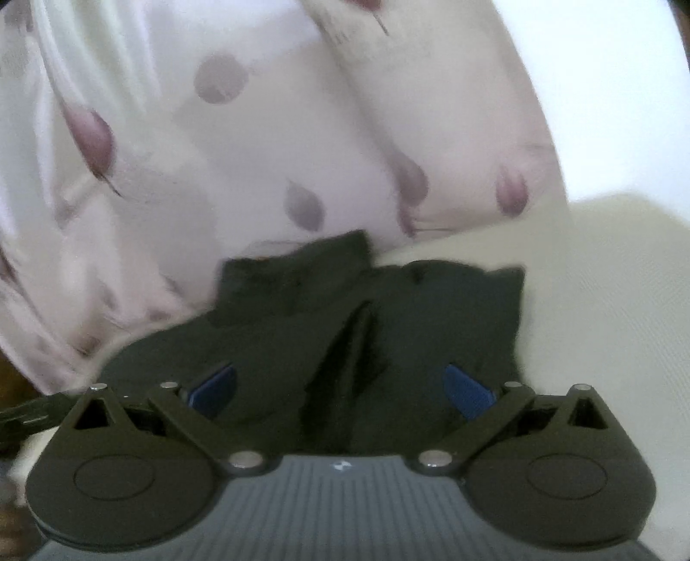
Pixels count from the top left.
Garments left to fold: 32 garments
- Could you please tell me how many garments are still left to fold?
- There are 32 garments left to fold.
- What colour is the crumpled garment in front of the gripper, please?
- The crumpled garment is black or very dark grey.
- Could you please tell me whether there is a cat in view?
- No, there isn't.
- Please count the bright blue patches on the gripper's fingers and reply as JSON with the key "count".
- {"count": 2}
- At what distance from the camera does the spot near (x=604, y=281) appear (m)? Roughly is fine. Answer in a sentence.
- The camera is separated from the spot near (x=604, y=281) by 0.26 m.
